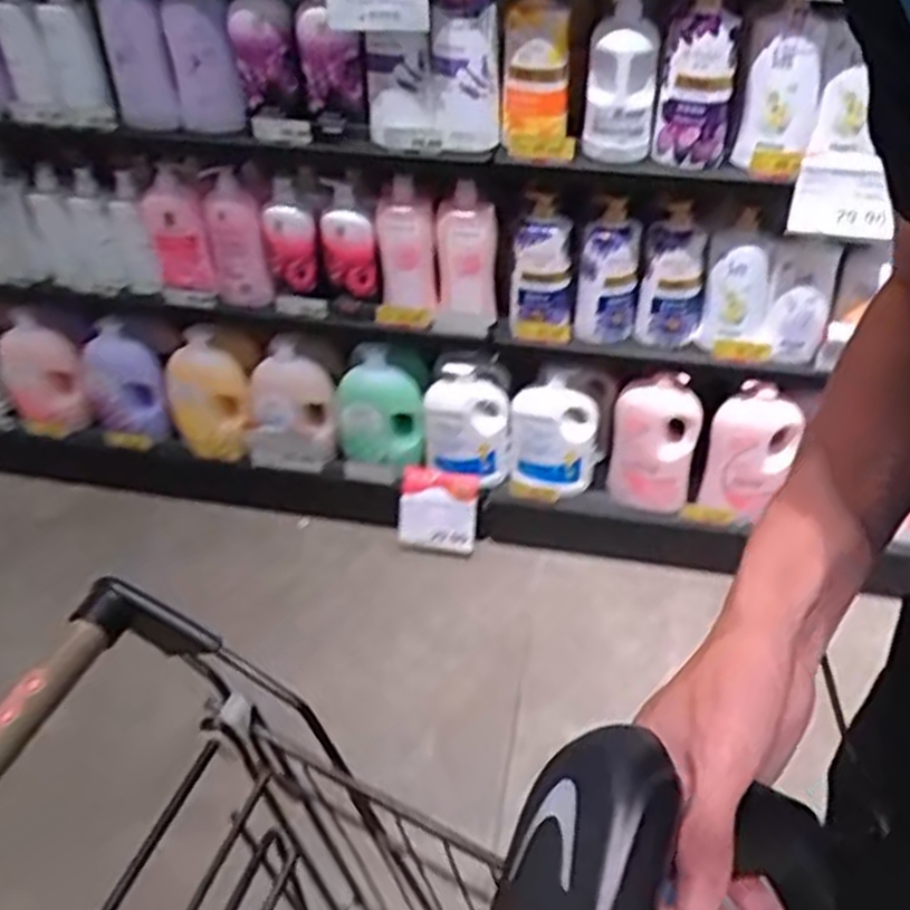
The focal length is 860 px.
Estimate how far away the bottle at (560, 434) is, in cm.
163.0
